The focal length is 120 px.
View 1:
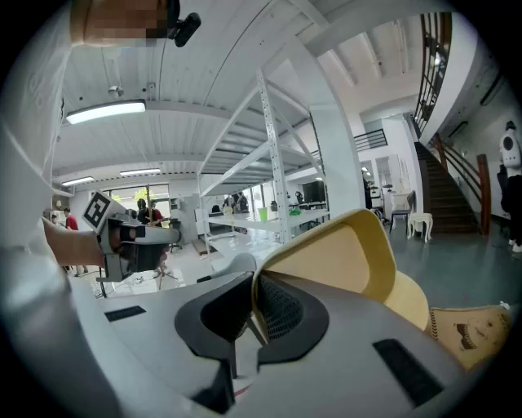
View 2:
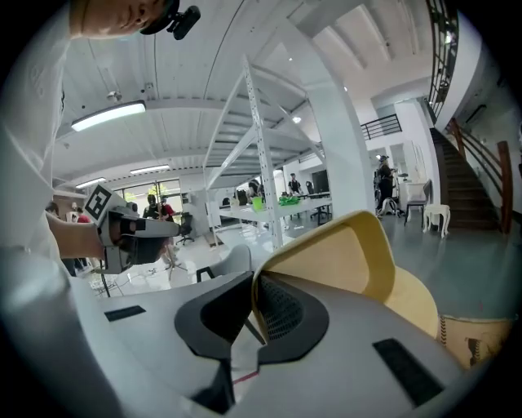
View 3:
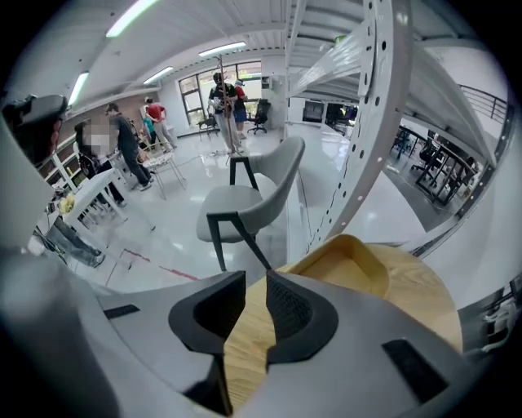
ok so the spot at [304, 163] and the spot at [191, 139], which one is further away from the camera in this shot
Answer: the spot at [191, 139]
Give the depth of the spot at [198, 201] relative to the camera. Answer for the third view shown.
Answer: roughly 1.38m
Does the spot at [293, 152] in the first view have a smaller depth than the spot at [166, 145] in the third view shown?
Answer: yes
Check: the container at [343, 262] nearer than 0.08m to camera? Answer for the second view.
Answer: no
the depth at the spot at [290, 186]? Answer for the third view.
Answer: roughly 0.42m
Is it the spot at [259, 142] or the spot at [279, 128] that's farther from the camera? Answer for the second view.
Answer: the spot at [279, 128]
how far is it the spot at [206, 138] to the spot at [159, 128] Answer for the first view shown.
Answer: roughly 1.06m
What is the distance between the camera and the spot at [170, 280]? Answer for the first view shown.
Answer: roughly 1.72m
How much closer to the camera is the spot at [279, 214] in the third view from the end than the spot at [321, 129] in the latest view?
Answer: 0.58m
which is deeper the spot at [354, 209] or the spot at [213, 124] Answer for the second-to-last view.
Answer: the spot at [213, 124]
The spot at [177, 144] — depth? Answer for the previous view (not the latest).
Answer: roughly 2.60m
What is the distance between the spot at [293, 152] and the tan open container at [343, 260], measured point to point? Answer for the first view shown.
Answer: roughly 0.76m
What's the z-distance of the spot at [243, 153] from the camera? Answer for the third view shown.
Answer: roughly 2.32m
